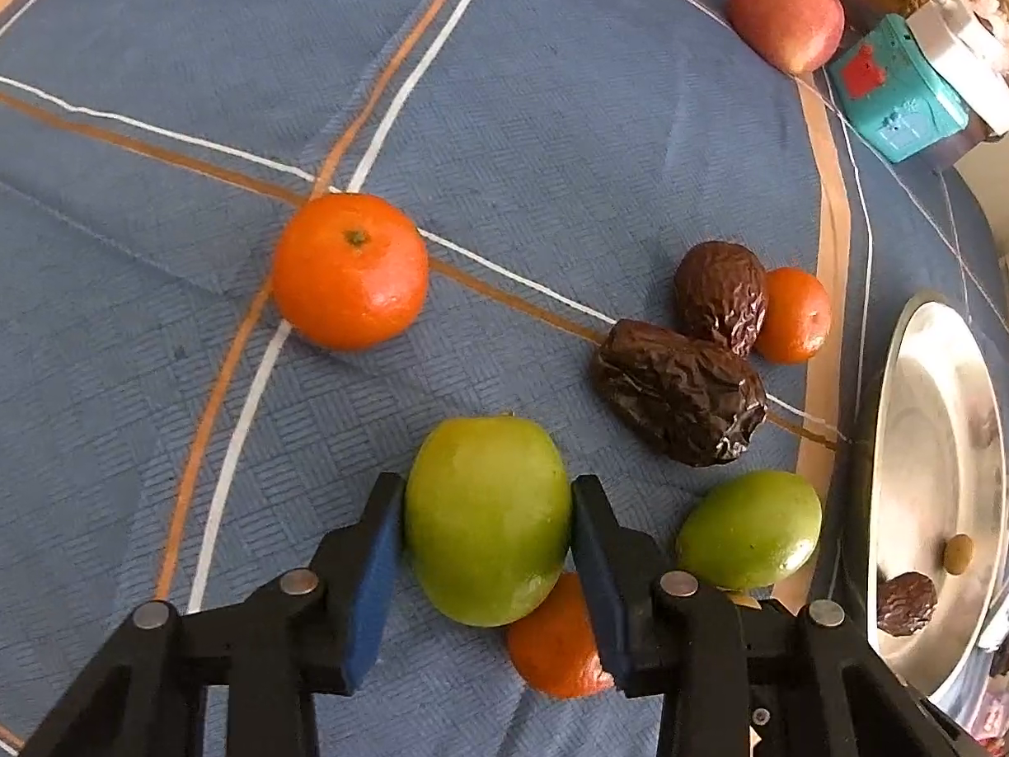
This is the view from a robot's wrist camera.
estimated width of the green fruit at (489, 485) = 36 mm.
